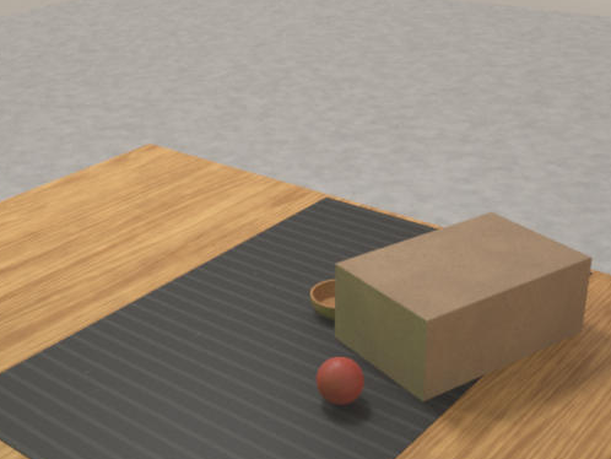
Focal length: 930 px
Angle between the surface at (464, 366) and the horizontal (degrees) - 90°
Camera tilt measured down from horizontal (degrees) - 25°
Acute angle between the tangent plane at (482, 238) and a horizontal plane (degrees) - 0°
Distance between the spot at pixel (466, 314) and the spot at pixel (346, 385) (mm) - 126 mm
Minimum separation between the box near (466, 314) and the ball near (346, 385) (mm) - 39 mm
